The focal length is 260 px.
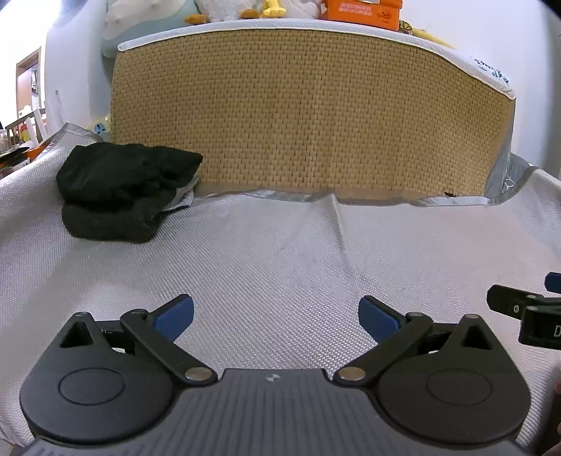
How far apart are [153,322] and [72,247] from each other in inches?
15.54

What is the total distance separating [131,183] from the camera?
0.328 metres

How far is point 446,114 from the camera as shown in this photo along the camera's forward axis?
48.4 cm

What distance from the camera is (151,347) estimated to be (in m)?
0.068

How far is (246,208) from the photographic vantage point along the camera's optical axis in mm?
486

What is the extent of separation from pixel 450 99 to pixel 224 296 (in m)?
0.649

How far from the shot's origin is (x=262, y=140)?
52.4cm

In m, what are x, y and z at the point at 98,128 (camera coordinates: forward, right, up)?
(0.534, -0.480, 0.283)

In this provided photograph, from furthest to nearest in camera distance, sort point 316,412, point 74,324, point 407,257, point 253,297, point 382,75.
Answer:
point 382,75
point 407,257
point 253,297
point 74,324
point 316,412

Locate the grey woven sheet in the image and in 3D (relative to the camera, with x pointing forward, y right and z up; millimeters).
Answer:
(280, 266), at (355, 4, -44)

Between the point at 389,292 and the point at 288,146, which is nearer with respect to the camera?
the point at 389,292

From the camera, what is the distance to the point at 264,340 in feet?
0.821

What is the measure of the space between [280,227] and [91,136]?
1.599 ft

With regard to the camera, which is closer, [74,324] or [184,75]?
[74,324]

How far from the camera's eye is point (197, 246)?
0.383m

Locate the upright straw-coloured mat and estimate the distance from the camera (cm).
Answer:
(309, 126), 50.9 cm

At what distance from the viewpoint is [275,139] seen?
52.1 cm

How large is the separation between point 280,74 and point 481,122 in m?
0.531

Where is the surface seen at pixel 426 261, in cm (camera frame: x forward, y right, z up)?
(36.4, 23.6, -4.2)
